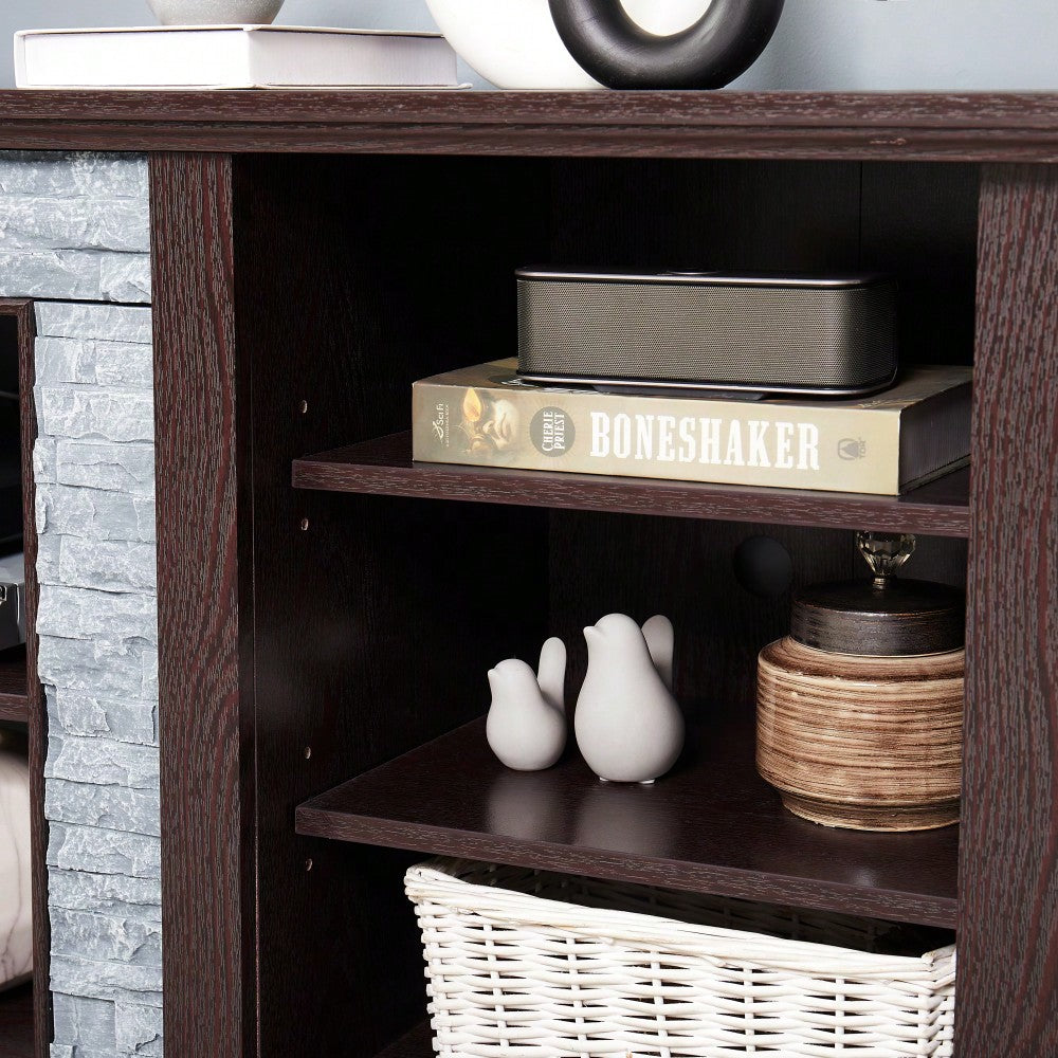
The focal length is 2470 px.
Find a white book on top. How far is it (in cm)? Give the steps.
Position in the image: (231, 57)
Edge pixels: (15, 57), (453, 57)
Size in pixels = 453 - 15 = 438 px
Actual size ~ 19.8 cm
Depth = focal length * actual size / size in pixels = 2470 * 19.8 / 438 = 111.7 cm
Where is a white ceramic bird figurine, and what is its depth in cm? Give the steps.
Position in the image: (628, 700)
Edge pixels: (628, 618), (628, 781)
Size in pixels = 781 - 618 = 163 px
Actual size ~ 7.6 cm
Depth = focal length * actual size / size in pixels = 2470 * 7.6 / 163 = 115.2 cm
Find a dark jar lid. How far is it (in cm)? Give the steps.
Position in the image: (881, 609)
Edge pixels: (792, 612), (964, 607)
Size in pixels = sqrt((964 - 792)**2 + (612 - 607)**2) = 172 px
Actual size ~ 7.5 cm
Depth = focal length * actual size / size in pixels = 2470 * 7.5 / 172 = 107.7 cm
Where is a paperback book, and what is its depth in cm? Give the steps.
Position in the image: (699, 431)
Edge pixels: (416, 422), (966, 439)
Size in pixels = sqrt((966 - 416)**2 + (439 - 422)**2) = 550 px
Actual size ~ 23.4 cm
Depth = focal length * actual size / size in pixels = 2470 * 23.4 / 550 = 105.1 cm
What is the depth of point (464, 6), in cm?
112.5
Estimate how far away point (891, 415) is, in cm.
101.1
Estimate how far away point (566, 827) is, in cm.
110.5
